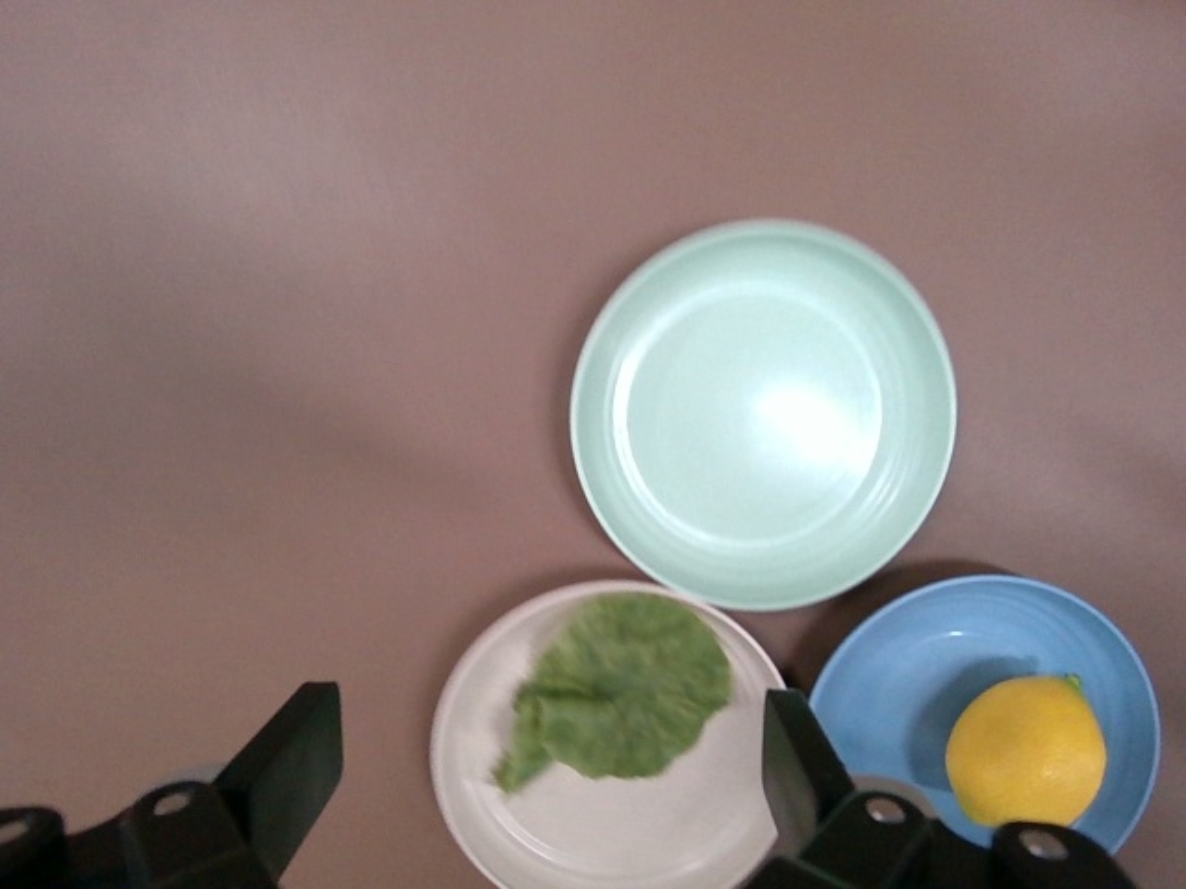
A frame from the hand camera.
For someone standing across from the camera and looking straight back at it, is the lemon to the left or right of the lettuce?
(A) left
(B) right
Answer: A
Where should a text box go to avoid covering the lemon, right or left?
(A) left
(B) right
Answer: A
